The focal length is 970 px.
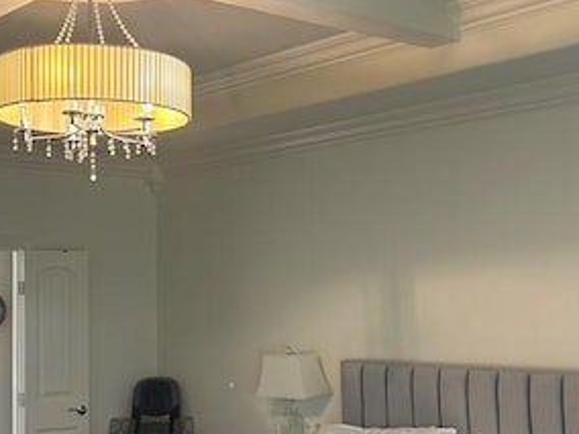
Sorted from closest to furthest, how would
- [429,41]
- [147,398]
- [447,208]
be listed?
[429,41] → [447,208] → [147,398]

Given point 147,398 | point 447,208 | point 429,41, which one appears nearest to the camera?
point 429,41

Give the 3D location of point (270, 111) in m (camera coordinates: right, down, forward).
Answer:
(-0.11, -0.59, 5.46)

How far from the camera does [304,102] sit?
530cm

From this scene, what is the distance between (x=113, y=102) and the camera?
3288 millimetres

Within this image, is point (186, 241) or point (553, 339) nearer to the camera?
point (553, 339)

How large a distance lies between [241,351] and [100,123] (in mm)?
3468

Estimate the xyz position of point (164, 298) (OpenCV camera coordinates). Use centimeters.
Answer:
(-94, 61, 719)

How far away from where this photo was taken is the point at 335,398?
5952 millimetres

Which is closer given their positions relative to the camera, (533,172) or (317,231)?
(533,172)

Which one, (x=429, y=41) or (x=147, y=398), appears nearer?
(x=429, y=41)

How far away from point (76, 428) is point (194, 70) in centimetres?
270

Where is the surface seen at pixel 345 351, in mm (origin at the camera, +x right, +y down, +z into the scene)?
(335, 816, 5900)

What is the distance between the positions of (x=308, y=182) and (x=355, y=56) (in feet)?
4.05

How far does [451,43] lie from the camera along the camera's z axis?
465 centimetres

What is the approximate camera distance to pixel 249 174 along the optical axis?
6.54m

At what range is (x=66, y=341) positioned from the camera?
6.67 meters

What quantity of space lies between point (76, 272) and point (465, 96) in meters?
3.03

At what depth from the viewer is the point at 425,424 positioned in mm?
5287

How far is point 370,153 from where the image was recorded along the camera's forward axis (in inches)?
230

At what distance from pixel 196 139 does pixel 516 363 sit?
2398mm

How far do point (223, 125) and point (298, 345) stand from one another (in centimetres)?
149

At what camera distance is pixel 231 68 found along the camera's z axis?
5.62 meters
